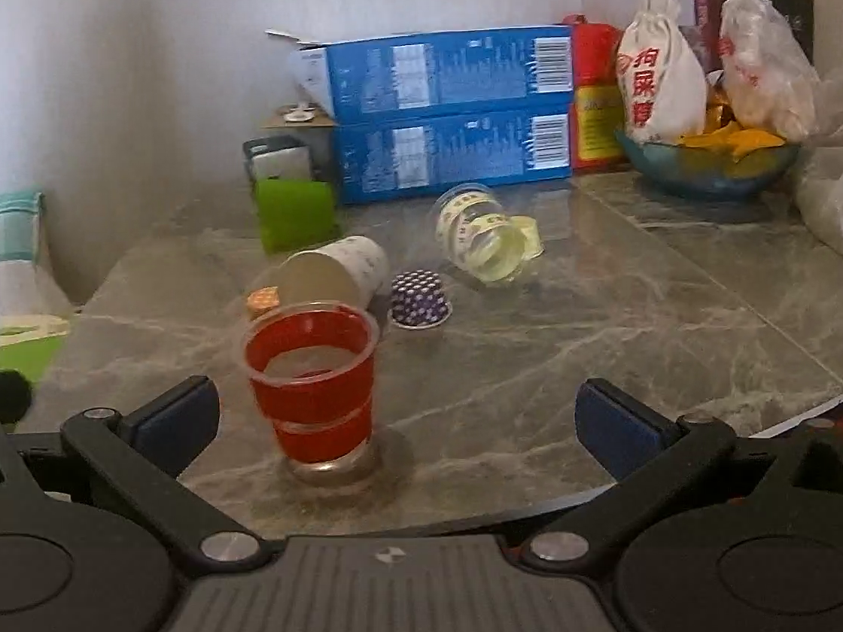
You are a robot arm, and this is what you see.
The red cup lies at roughly 30.6 cm from the camera.
Judging from the image, the red cup is about 8.9 cm long.
